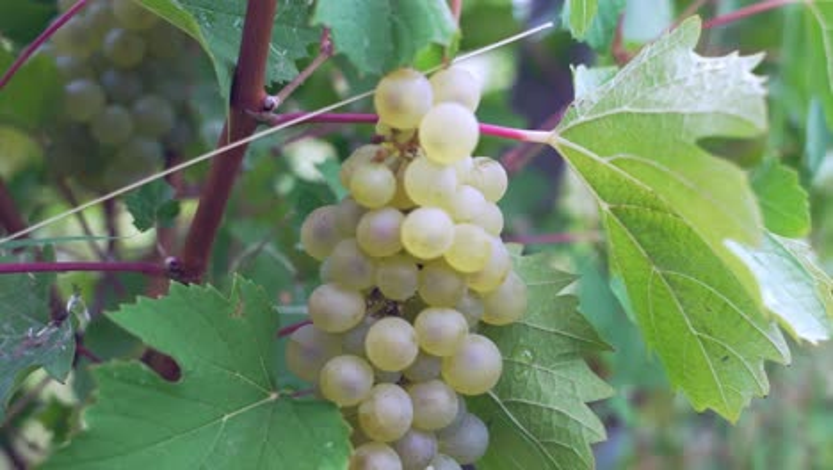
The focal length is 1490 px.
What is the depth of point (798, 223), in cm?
52.7
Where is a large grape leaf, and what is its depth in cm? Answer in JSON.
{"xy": [680, 210], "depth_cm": 38.0}
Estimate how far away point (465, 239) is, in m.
0.386
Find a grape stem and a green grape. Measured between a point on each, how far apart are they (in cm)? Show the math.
Grape stem: pixel (374, 120), depth ~ 40.0 cm
Green grape: pixel (474, 365), depth ~ 39.0 cm
Gap in the image plane ~ 7.0 cm
Depth gap = 40.0 - 39.0 = 1.0 cm
Distance = sqrt(gap in the image plane**2 + depth gap**2) = sqrt(7.0**2 + 1.0**2) = 7.1 cm
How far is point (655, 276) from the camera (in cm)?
41.1
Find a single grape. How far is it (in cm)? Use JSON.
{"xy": [449, 132], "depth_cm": 37.5}
